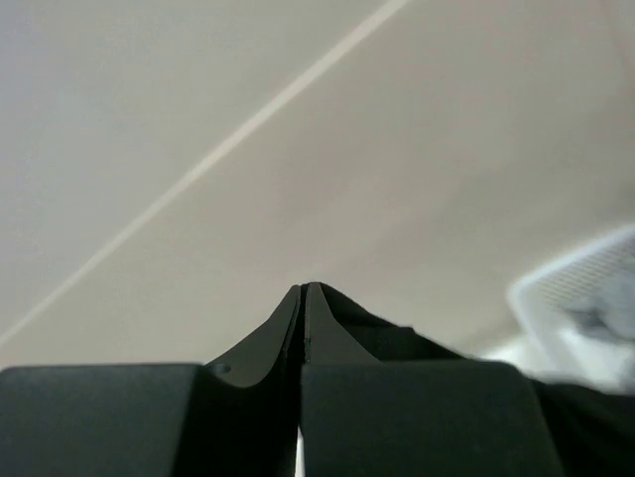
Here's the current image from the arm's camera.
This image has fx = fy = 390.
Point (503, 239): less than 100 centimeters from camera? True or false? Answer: true
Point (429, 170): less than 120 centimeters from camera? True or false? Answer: true
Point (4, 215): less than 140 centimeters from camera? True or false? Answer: true
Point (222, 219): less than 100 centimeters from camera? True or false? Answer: true
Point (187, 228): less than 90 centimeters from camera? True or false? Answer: true
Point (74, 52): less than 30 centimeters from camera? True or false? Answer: false
